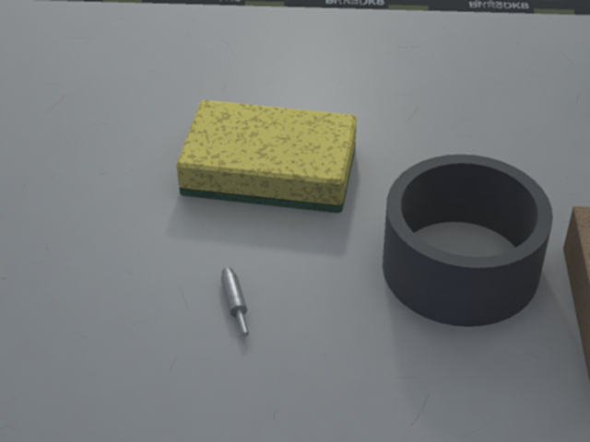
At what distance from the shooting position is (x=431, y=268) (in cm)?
56.1

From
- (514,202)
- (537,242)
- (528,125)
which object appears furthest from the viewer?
(528,125)

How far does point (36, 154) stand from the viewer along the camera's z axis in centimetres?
69.5

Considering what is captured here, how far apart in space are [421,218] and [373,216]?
32 mm

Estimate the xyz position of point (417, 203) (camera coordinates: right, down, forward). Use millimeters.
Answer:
(72, -10, 621)

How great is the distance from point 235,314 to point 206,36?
28.1 centimetres

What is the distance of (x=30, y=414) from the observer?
0.545m

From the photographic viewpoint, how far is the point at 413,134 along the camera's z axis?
2.314 feet

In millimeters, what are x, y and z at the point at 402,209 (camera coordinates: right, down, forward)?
(62, -7, 604)

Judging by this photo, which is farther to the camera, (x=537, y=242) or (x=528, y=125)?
(x=528, y=125)

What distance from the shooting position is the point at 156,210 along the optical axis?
2.148 ft

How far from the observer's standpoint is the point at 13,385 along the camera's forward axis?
1.832 ft

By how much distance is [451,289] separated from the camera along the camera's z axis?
0.566 m

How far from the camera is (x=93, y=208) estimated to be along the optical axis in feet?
2.154

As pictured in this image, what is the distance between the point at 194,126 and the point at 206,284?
11.6 cm

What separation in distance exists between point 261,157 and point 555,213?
18.5cm

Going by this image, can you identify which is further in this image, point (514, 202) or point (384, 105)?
point (384, 105)

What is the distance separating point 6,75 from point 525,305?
1.335ft

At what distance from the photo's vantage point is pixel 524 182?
598 mm

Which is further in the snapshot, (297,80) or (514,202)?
(297,80)

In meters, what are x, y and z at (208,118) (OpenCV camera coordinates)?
(-0.056, -0.066, 0.677)

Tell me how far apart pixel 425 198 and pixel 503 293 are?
83 mm

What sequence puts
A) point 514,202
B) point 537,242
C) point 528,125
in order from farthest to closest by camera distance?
point 528,125 > point 514,202 > point 537,242
